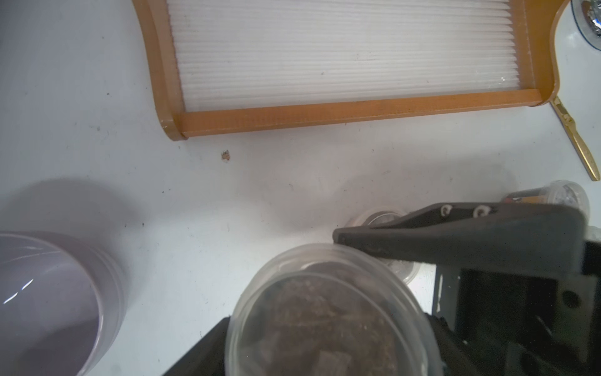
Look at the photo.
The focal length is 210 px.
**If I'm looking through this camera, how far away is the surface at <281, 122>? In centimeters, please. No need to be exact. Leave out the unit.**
22

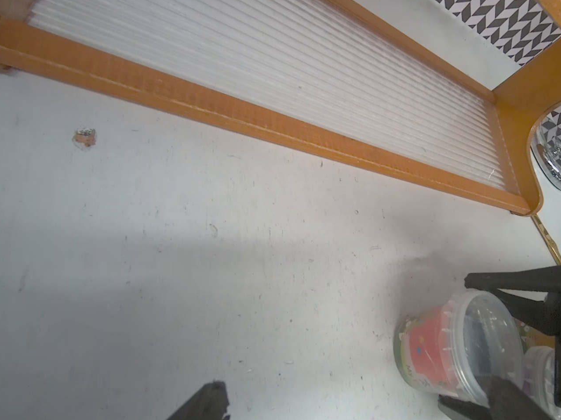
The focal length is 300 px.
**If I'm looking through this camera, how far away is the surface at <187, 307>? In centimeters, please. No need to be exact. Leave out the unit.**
17

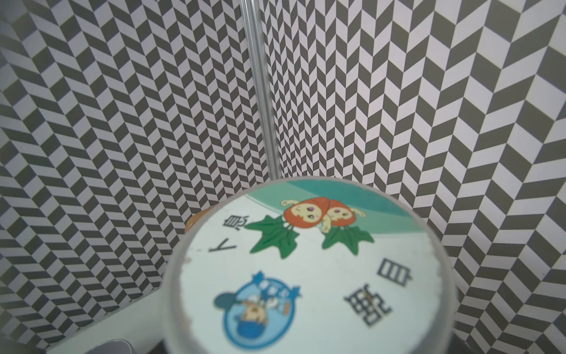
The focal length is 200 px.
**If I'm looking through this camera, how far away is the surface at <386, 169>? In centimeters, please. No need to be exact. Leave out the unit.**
34

